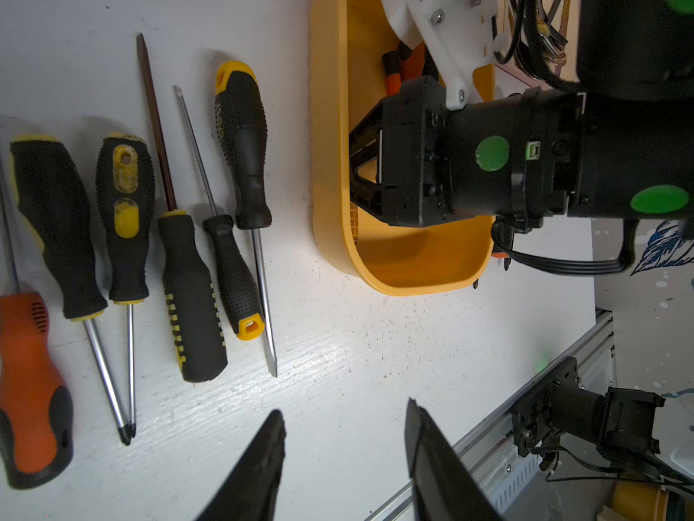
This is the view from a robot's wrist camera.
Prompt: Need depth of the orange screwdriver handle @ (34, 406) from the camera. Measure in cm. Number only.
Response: 13.2

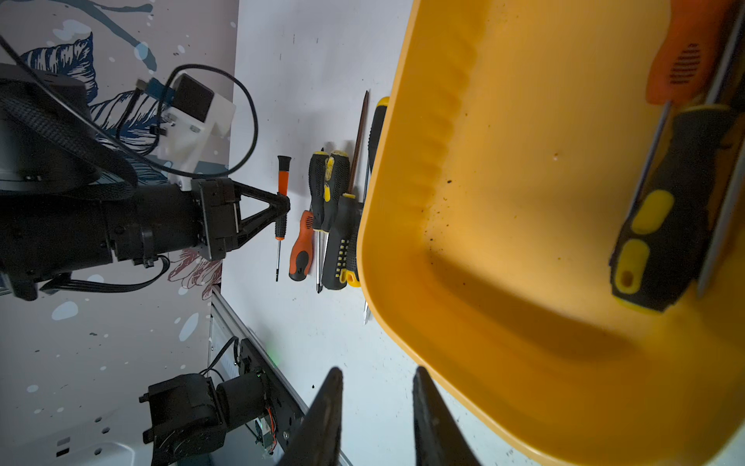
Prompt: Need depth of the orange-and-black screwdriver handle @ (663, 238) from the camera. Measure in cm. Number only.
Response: 11.1

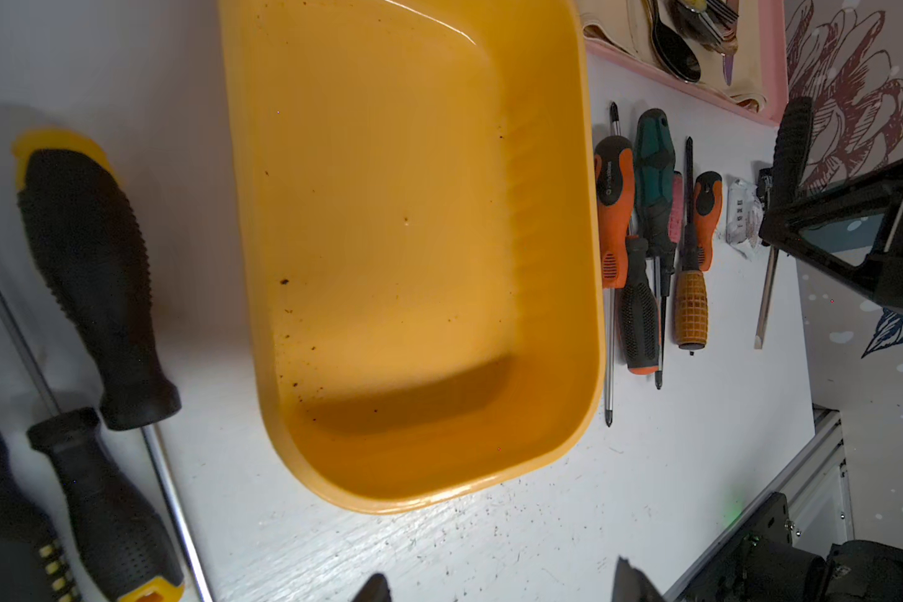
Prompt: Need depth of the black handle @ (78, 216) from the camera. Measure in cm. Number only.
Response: 13.4

